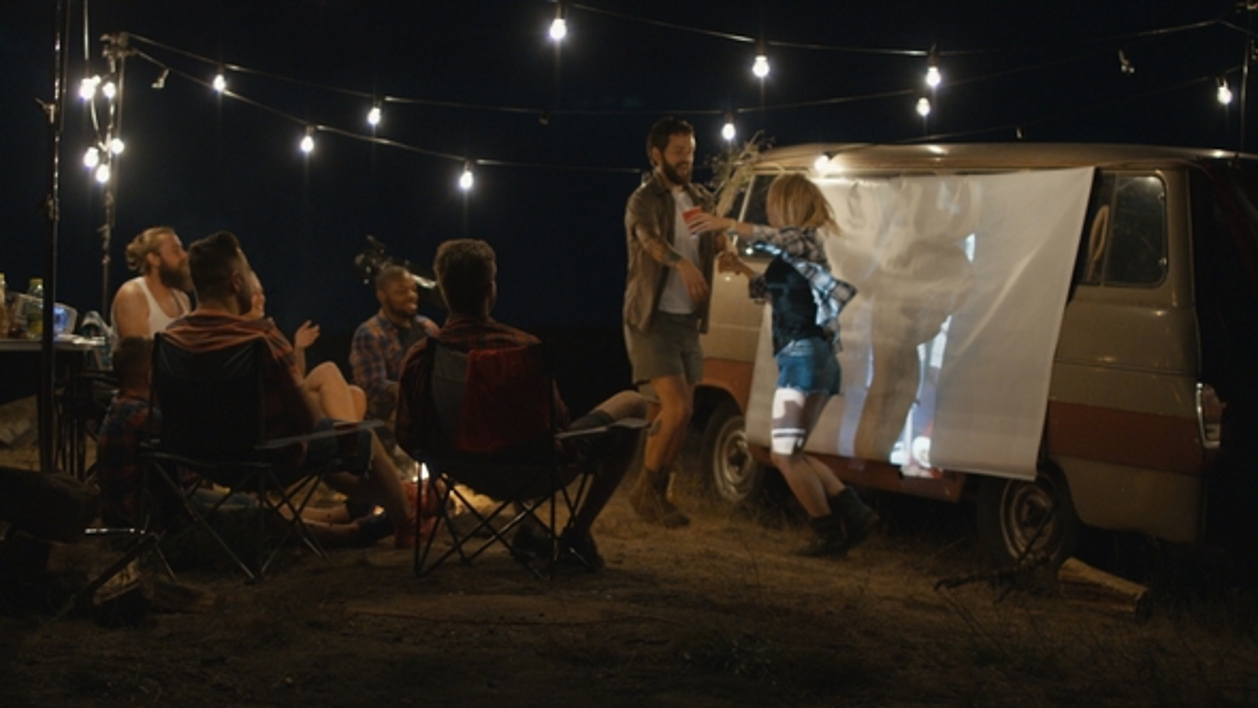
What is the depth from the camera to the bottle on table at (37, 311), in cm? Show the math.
Edge pixels: (35, 277), (33, 339)
Actual span across the line of sight ≈ 31.2 cm
Apparent span = sqrt((35 - 33)^2 + (339 - 277)^2) = 62 px
Focal length ≈ 1500 px
Depth = focal length * actual span / apparent span = 1500 * 31.2 / 62 = 754.8 cm
